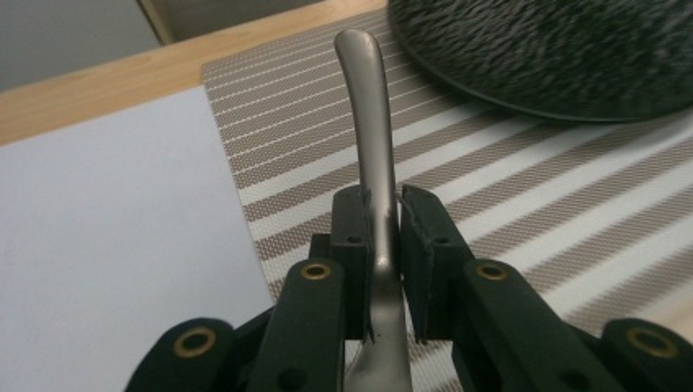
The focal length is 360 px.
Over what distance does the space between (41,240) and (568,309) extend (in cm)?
24.9

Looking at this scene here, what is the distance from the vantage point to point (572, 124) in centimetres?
20.1

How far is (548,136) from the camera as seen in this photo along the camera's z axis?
0.20 metres

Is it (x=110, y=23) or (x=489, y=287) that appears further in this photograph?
(x=110, y=23)

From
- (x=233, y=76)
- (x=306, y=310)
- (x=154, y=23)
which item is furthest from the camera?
(x=154, y=23)

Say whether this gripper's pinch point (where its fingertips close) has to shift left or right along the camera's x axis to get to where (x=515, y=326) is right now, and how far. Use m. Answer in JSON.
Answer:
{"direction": "right", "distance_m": 0.017}

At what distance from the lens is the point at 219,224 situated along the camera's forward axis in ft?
0.58

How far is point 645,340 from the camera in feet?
0.19

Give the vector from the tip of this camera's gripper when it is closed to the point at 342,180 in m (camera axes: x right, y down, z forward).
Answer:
(-0.012, -0.015, 0.075)

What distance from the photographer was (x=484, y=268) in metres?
0.07

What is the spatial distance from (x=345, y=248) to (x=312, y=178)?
0.381 feet

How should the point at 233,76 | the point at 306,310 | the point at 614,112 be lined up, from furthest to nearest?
the point at 233,76, the point at 614,112, the point at 306,310

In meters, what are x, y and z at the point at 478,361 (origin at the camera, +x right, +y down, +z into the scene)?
(0.025, 0.032, 0.069)

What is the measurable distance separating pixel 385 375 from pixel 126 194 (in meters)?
0.17

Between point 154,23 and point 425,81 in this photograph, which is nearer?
point 425,81

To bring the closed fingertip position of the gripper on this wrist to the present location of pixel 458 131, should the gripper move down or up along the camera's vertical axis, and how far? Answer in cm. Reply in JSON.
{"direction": "up", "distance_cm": 4.4}

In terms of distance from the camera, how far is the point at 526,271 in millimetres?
155

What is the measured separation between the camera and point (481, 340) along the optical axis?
62 millimetres

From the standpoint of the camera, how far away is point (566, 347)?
0.05 meters

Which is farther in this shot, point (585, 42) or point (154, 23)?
point (154, 23)

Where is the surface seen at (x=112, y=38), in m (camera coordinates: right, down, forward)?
(-0.719, -0.479, 1.074)

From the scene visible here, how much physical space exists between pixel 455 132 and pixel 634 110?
0.294 ft

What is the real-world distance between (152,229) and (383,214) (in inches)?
5.28

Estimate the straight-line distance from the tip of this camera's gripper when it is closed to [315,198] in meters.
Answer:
0.07

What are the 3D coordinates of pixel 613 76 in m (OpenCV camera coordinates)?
(0.158, -0.071, 0.208)

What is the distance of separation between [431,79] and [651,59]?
129 millimetres

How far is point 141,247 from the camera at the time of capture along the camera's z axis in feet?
0.56
